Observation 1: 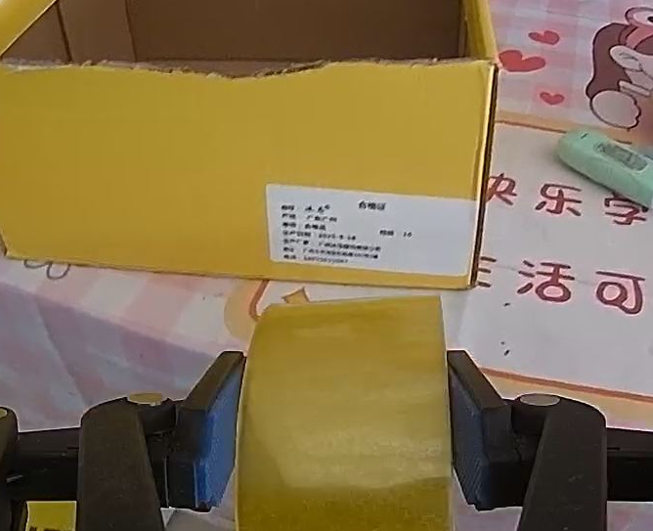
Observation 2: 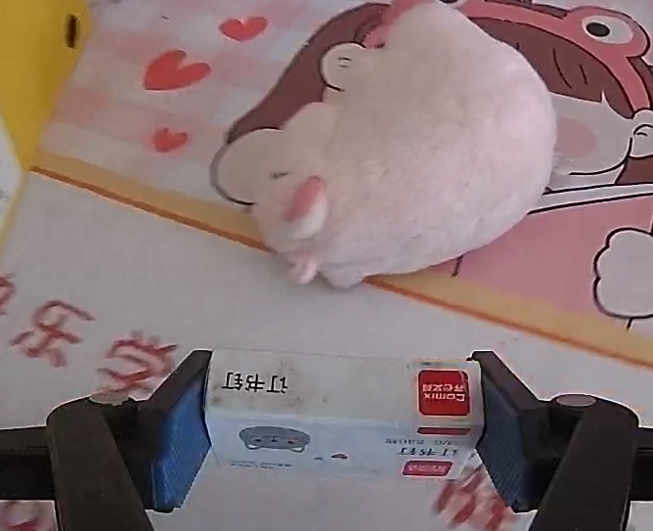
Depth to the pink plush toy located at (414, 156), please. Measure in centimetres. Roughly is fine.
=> About 22 cm from the camera.
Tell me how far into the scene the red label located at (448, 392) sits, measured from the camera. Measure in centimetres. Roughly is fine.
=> About 12 cm from the camera.
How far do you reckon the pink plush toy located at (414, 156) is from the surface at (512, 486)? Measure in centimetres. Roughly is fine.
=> They're about 14 cm apart.
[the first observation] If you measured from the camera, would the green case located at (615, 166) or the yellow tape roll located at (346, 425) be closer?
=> I'd say the yellow tape roll.
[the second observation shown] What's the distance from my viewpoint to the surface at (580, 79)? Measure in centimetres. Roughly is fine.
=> The depth is 33 cm.
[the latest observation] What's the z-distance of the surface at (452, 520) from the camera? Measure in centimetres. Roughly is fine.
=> I'd estimate 21 cm.
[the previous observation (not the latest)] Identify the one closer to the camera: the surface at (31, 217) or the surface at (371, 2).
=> The surface at (31, 217) is closest.
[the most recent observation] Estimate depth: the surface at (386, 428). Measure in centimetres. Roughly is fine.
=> The depth is 12 cm.
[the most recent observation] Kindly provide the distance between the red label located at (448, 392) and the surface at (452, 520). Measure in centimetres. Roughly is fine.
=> Straight line: 10 cm.
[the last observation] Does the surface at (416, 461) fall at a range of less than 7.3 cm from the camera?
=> Nope.
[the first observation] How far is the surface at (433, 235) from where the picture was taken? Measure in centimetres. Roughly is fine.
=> Estimated at 31 cm.
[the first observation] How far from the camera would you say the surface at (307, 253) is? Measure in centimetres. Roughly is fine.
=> Maybe 32 cm.
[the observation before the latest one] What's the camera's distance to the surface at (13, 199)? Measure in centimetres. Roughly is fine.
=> Maybe 33 cm.
